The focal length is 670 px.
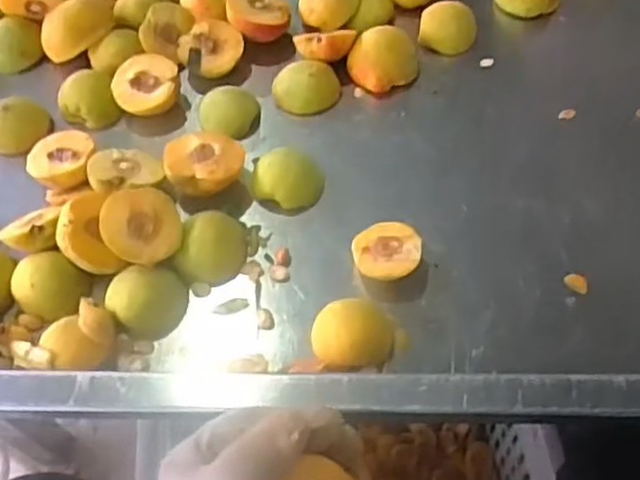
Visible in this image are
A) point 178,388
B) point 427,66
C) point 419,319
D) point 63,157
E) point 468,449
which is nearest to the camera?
point 178,388

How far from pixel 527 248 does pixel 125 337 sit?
30.9cm

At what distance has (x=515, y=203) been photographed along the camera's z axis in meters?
0.54

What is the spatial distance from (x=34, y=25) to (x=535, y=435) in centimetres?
59.3

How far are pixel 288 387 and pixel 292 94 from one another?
0.924 feet

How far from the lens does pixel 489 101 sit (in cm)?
59.7

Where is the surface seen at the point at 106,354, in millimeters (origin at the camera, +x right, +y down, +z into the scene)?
(-153, 82, 480)

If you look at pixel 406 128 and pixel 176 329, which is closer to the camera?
pixel 176 329

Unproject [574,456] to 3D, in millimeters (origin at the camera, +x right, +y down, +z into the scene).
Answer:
(186, 159, 491)

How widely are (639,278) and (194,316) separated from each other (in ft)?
1.10

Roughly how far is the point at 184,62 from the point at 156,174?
0.14 m

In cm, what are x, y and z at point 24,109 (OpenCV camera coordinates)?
(-26.3, -11.6, 59.7)

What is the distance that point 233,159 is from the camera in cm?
54.5

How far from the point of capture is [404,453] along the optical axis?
27.36 inches

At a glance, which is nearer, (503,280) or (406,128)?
(503,280)

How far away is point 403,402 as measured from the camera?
0.41m

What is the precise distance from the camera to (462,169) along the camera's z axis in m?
0.57

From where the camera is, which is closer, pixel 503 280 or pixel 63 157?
pixel 503 280

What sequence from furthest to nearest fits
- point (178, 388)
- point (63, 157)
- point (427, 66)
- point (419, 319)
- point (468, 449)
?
point (468, 449) → point (427, 66) → point (63, 157) → point (419, 319) → point (178, 388)

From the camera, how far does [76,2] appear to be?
2.076 ft

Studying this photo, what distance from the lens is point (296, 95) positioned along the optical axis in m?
0.60

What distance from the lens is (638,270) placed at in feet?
1.68

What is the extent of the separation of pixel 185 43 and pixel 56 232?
231 mm
